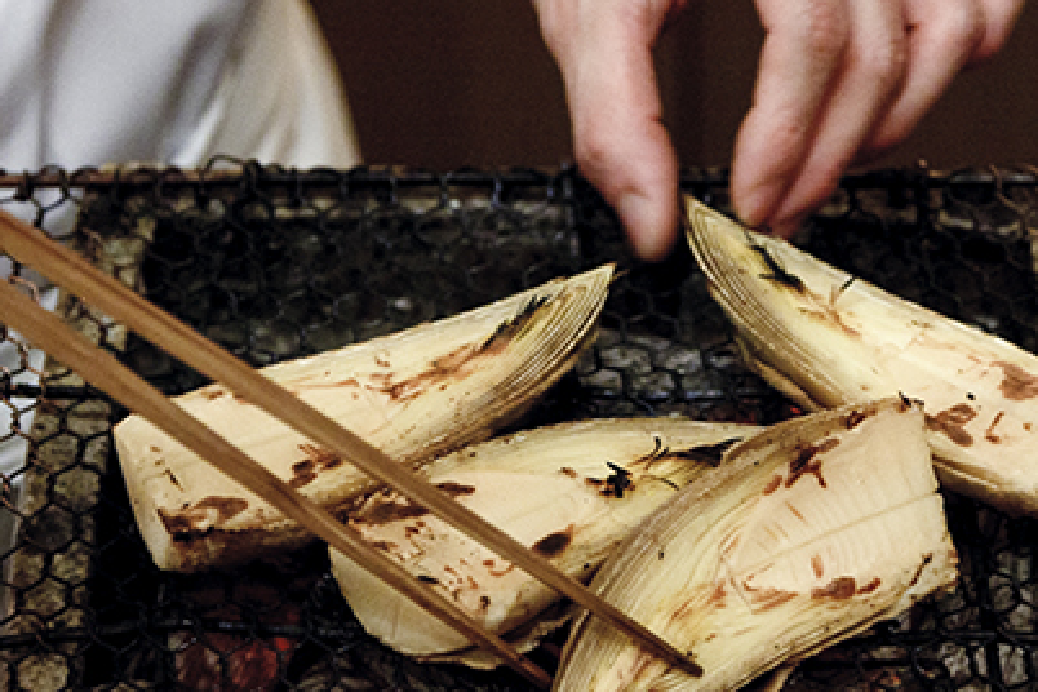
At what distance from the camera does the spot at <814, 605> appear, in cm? Around 39.4 cm.
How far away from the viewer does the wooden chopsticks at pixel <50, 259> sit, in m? About 0.313 m.
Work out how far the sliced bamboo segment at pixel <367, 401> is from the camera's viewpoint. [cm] 43.8 cm from the camera.
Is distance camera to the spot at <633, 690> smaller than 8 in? No
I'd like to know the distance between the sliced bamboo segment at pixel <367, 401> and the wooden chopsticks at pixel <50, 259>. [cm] Roughly 13.6 cm.
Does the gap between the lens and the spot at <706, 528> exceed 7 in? Yes
